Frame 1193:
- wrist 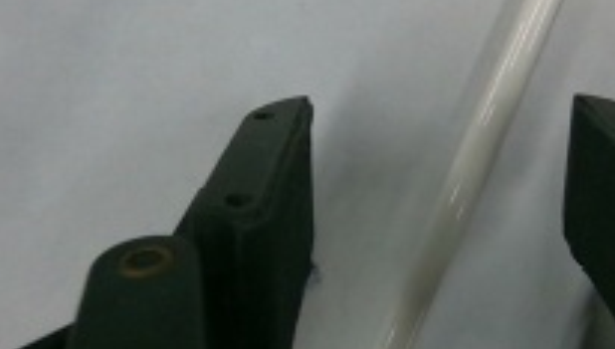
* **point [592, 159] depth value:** 8.5 cm
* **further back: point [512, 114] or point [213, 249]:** point [512, 114]
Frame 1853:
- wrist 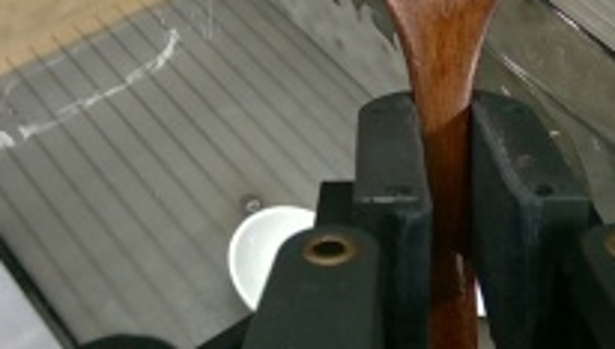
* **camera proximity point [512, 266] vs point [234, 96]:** point [512, 266]
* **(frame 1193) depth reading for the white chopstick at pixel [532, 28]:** 11.4 cm
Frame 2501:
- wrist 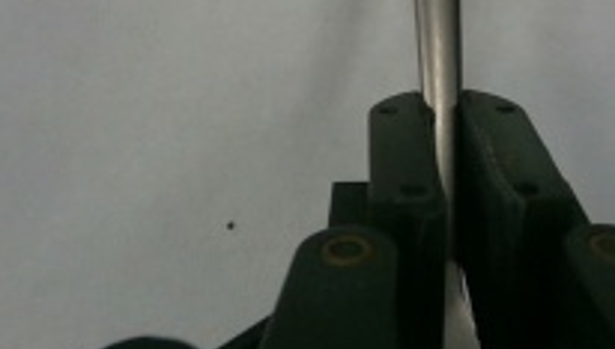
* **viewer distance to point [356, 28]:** 12.9 cm
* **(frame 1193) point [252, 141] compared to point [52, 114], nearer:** point [252, 141]
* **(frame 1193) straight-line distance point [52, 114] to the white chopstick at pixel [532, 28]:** 9.1 cm
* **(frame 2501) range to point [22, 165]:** 13.7 cm
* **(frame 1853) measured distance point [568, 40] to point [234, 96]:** 14.0 cm
